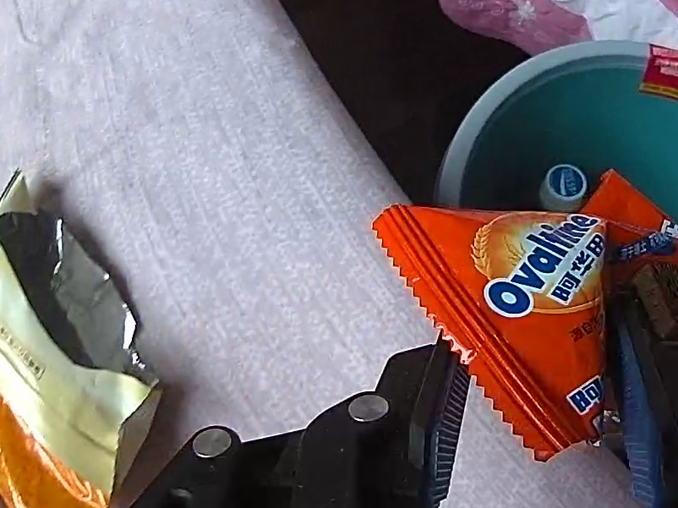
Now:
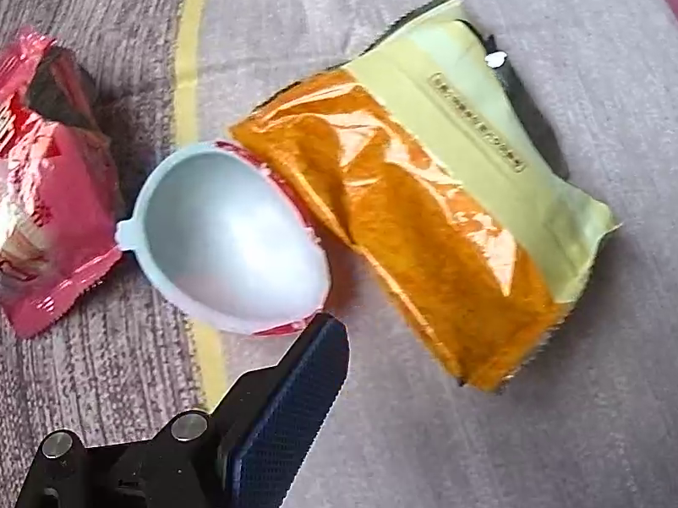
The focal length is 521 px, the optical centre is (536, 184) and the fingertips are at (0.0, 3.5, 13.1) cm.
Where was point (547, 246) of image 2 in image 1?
[77, 446]
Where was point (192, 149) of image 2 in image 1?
out of view
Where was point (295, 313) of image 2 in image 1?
out of view
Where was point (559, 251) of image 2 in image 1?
[92, 446]
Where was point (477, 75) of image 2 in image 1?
[0, 282]
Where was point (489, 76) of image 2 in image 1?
[9, 277]
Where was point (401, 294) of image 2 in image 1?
out of view
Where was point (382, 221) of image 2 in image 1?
out of view
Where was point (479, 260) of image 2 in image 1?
[48, 468]
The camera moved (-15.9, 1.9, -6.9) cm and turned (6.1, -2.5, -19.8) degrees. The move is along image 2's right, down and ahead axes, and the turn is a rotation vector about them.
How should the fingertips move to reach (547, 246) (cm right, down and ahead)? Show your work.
In image 1: (77, 446)
Lens distortion: too large to triangulate
Estimated depth: about 16.4 cm
Right of the camera = (x - centre x) * depth / focal length = (547 - 536) * 16.4 / 521 = 0.3 cm
Down from the camera = (y - centre y) * depth / focal length = (246 - 184) * 16.4 / 521 = 2.0 cm
Offset = (right, down, depth) - fingertips = (0.3, 2.0, 16.4) - (0.0, 3.5, 13.1) = (0.3, -1.5, 3.3) cm
Between the fingers? no
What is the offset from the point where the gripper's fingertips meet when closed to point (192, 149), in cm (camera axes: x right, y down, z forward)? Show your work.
In image 1: out of view, so can't triangulate
Estimated depth: about 14.2 cm
Right of the camera: about -11.1 cm
Down from the camera: about -1.2 cm
Offset = (right, down, depth) - fingertips = (-11.1, -1.2, 14.2) - (0.0, 3.5, 13.1) = (-11.1, -4.7, 1.1) cm
Between the fingers? no
